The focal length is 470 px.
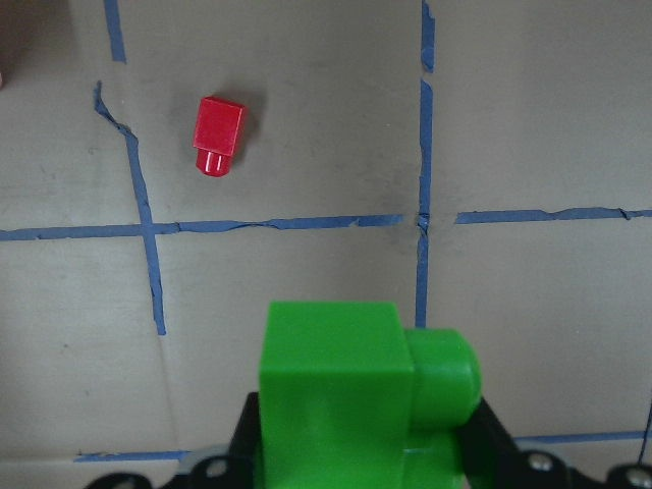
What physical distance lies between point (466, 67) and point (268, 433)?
0.334 meters

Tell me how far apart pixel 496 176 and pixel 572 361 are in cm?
20.2

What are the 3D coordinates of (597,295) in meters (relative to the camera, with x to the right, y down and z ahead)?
(0.247, 0.047, 0.434)

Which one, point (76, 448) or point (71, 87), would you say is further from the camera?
point (76, 448)

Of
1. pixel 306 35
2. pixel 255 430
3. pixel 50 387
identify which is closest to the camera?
pixel 255 430

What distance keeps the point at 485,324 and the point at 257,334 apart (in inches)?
8.37

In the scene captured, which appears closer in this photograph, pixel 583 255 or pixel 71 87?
pixel 71 87

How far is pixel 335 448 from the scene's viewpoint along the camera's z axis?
123 millimetres

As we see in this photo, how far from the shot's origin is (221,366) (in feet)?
1.481

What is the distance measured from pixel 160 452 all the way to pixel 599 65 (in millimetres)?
534

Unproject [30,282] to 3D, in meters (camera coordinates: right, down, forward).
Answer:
(-0.266, 0.034, 0.421)

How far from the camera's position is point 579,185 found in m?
0.402

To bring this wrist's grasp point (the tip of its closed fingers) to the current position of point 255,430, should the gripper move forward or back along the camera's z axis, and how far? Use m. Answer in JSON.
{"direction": "back", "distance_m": 0.032}

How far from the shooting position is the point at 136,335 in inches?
17.31

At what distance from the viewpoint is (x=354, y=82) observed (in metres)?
0.372

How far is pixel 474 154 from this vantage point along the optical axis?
0.391m

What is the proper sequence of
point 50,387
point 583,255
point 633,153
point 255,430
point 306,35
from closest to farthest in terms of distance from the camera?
point 255,430, point 306,35, point 633,153, point 583,255, point 50,387

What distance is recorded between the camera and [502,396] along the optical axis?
1.533 feet

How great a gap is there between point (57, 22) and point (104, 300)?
229 mm

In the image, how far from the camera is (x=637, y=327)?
0.445 meters

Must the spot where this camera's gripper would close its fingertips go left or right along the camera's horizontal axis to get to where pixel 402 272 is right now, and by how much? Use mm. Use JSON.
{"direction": "right", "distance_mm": 55}

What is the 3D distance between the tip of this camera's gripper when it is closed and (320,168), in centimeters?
26.3

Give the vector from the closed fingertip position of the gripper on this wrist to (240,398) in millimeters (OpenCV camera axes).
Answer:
(-97, 93, 303)

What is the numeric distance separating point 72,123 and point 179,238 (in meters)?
0.123

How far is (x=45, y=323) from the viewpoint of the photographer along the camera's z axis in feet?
1.426

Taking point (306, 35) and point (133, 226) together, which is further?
point (133, 226)

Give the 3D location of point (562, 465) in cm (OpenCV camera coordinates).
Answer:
(5.3, 5.0, 10.7)
